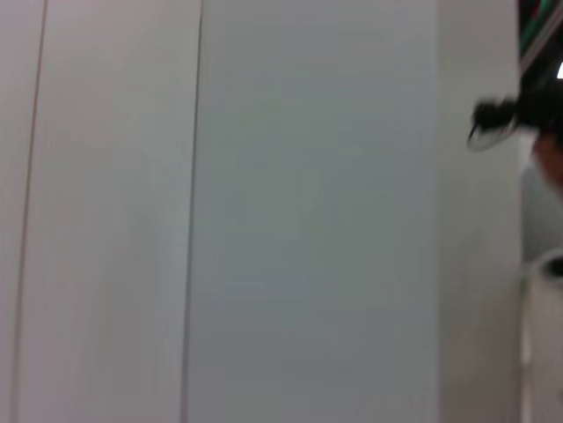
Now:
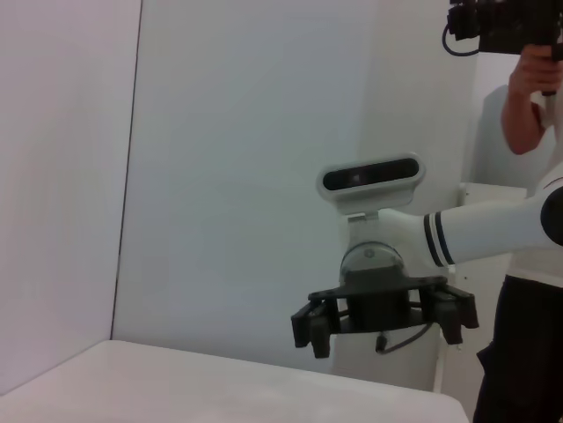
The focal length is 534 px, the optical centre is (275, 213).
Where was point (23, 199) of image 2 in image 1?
[89, 339]
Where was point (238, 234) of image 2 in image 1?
[314, 345]
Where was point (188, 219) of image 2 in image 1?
[257, 331]
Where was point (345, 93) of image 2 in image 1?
[420, 182]
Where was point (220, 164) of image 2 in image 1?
[288, 266]
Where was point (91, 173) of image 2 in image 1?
[156, 291]
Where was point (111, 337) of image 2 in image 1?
out of view
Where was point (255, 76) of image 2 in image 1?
[321, 170]
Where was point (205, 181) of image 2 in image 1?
[273, 286]
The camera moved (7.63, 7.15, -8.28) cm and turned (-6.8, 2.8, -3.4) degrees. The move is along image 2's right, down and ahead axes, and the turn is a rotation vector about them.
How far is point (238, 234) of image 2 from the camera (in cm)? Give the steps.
Same point in image 1: (314, 345)
Lens distortion: small
With the camera's turn undone = (314, 345) rotated by (6.8, -2.8, 3.4) degrees = (281, 280)
Parallax in y = 280 - 234 = 46 px
Pixels from centre = 280 - 213 = 67 px
Depth = (focal length * move down - pixels from centre * move ahead) / parallax = (534 * 7.15 - 67 * (-8.28)) / 46 = (3818.1 - (-554.76)) / 46 = 4372.86 / 46 = 95.1 cm
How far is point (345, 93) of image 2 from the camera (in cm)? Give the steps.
Same point in image 1: (420, 182)
Lens distortion: small
With the camera's turn undone = (420, 182) rotated by (6.8, -2.8, 3.4) degrees = (397, 126)
Parallax in x = 397 - 345 = 52 px
Pixels from centre = 397 - 275 = 122 px
Depth = (focal length * move right - pixels from centre * move ahead) / parallax = (534 * 7.63 - 122 * (-8.28)) / 52 = (4074.42 - (-1010.16)) / 52 = 5084.58 / 52 = 97.8 cm
